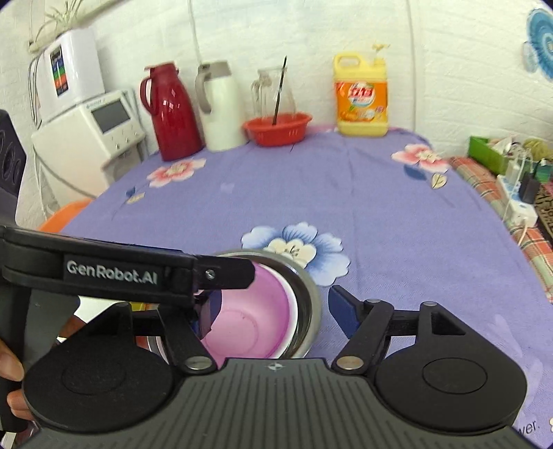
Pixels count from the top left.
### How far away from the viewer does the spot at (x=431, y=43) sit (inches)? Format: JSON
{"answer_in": 20.9}

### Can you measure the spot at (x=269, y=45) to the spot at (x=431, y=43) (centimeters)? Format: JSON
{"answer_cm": 50.6}

